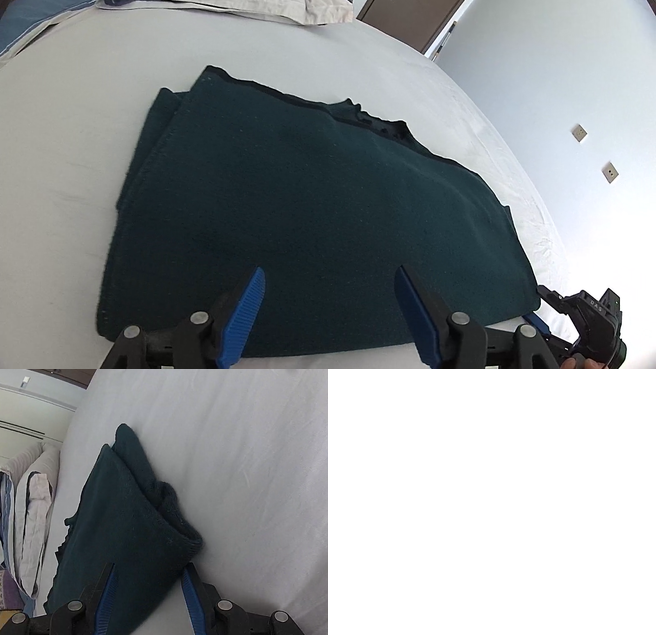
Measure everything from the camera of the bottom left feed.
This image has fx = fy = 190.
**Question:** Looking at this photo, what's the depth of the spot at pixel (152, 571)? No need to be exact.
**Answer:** about 14 centimetres

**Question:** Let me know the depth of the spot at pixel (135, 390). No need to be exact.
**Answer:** about 30 centimetres

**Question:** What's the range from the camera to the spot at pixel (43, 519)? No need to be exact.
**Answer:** about 72 centimetres

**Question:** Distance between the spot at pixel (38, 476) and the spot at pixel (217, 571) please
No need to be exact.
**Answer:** about 77 centimetres

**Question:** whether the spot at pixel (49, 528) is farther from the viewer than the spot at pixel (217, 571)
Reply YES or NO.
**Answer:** YES

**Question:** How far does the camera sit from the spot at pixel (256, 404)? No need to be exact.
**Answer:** about 11 centimetres

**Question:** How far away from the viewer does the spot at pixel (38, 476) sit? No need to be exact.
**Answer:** about 66 centimetres

